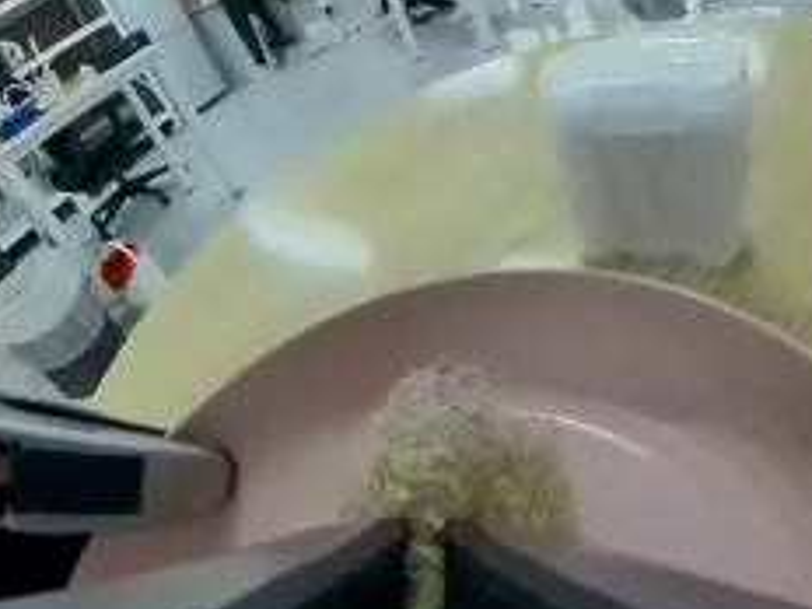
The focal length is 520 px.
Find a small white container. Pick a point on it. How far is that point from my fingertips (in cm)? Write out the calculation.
Where the fingertips would meet: at (396, 513), depth ~ 10.7 cm
Small white container: at (652, 145), depth ~ 16.0 cm
Ahead = object depth - fingertip depth = 16.0 - 10.7 = 5.3 cm
Right of the fingertips ~ 7.9 cm
Down from the fingertips ~ -9.2 cm
Distance = sqrt(ahead**2 + right**2 + down**2) = sqrt(5.3**2 + 7.9**2 + (-9.2)**2) = 13.2 cm
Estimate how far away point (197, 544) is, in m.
0.165
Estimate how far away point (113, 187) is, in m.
3.000
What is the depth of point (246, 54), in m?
4.339
